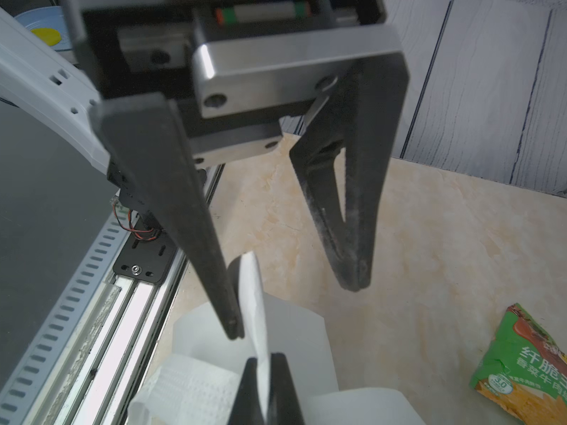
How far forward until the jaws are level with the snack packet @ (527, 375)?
4 inches
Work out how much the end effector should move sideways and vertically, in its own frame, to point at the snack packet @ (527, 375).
12 inches to the right, 7 inches down
